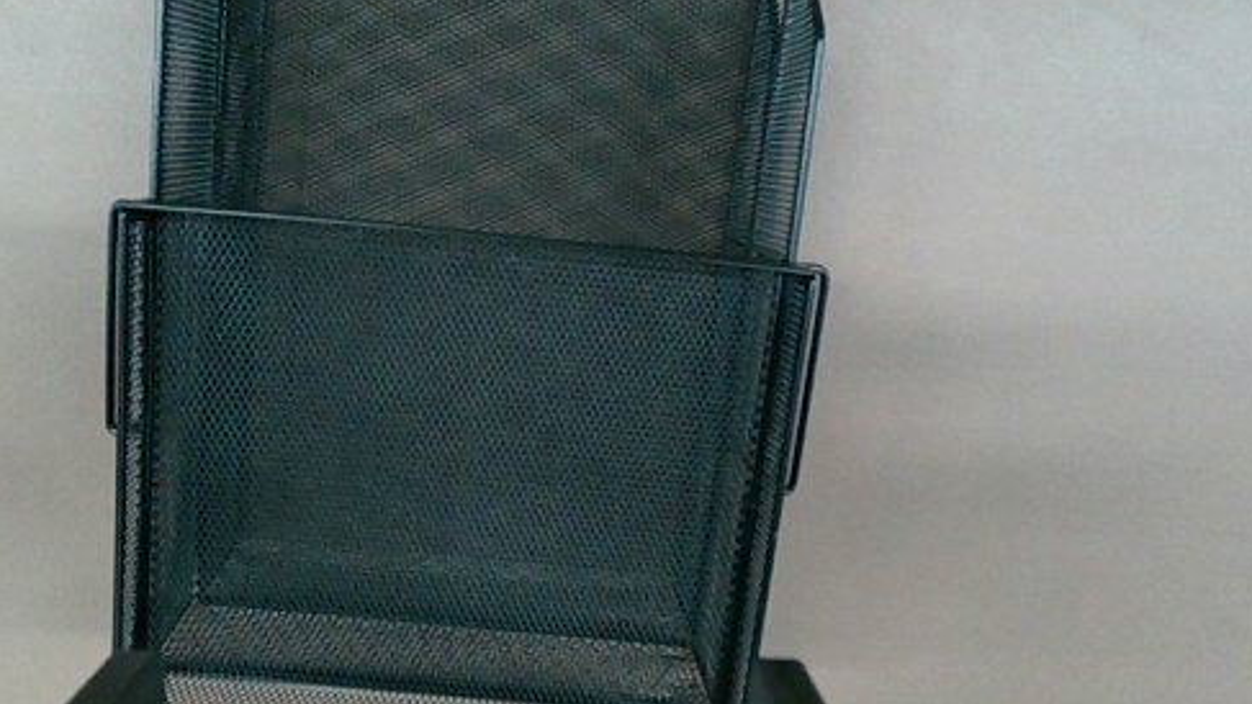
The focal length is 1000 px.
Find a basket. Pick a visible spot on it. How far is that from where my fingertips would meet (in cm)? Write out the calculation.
Where the fingertips would meet: at (468, 682), depth ≈ 16.4 cm
Basket: at (451, 481), depth ≈ 51.2 cm
Forward = object depth − fingertip depth = 51.2 − 16.4 = 34.8 cm
Right of the fingertips ≈ -3.2 cm
Down from the fingertips ≈ 2.3 cm
Distance = √(forward² + right² + down²) = √(34.8² + (-3.2)² + 2.3²) = 35.0 cm
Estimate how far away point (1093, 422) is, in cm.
52.2
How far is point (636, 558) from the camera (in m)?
0.53
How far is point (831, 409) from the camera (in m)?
0.52
